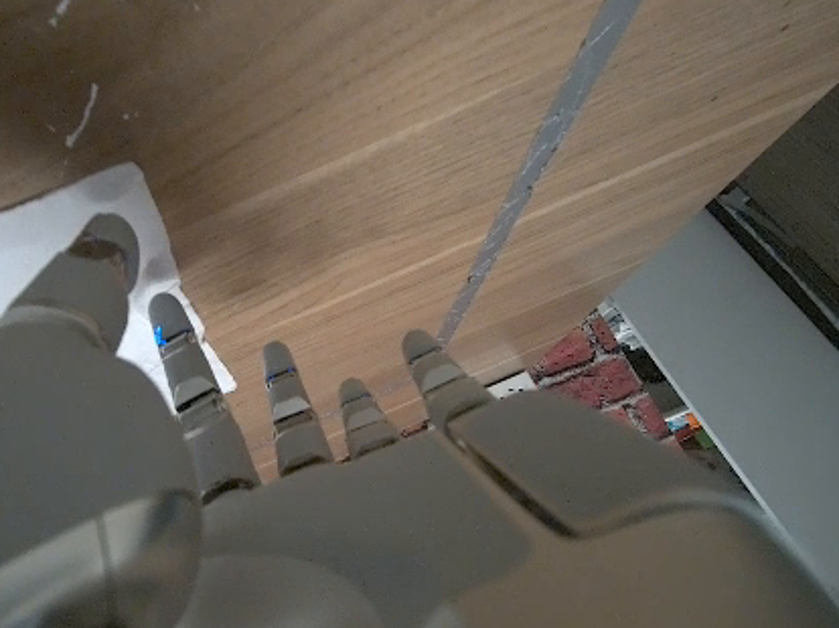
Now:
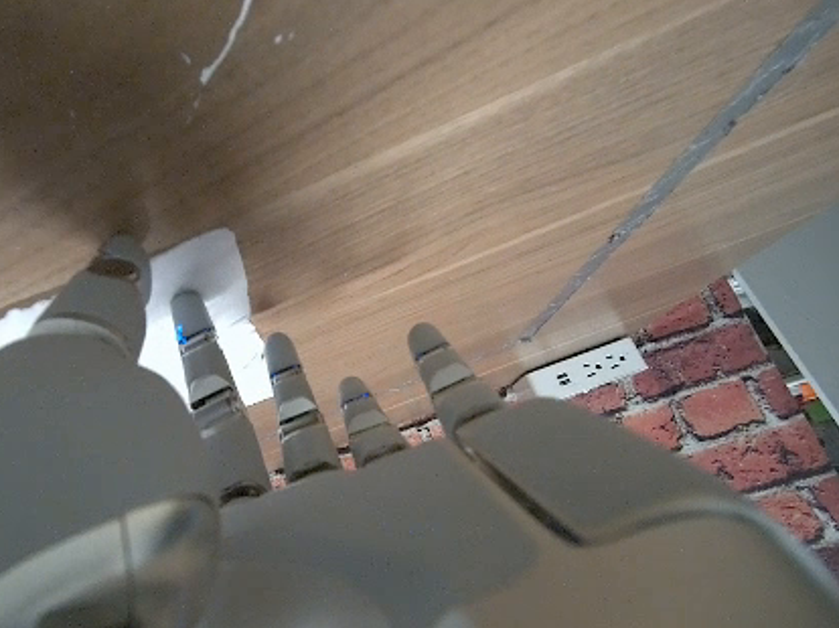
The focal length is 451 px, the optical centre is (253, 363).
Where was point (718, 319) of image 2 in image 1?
[600, 355]
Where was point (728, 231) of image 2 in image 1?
[572, 276]
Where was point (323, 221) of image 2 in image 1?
[201, 259]
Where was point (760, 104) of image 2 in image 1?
[546, 174]
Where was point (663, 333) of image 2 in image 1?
[556, 368]
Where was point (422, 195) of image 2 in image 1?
[285, 239]
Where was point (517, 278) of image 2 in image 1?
[398, 313]
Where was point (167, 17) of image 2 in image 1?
[31, 97]
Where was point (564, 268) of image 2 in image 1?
[438, 305]
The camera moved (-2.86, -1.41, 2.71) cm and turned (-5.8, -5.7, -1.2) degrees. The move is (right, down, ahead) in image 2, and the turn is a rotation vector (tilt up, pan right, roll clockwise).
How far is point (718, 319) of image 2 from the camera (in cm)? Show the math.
In image 1: (600, 355)
Lens distortion: small
With the camera's turn undone = (600, 355) rotated by (5.8, 5.7, 1.2) degrees = (681, 315)
Parallax in x = 681 - 718 = -37 px
Pixels from centre = 681 - 253 = 428 px
Depth = (focal length * move right - pixels from centre * move ahead) / parallax = (451 * (-2.86) - 428 * 2.71) / (-37) = (-1289.86 - 1159.88) / (-37) = -2449.74 / (-37) = 66.2 cm
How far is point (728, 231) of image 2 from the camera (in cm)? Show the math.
In image 1: (572, 276)
Lens distortion: small, but non-square pixels can throw off triangulation
Estimated depth ~ 32.9 cm
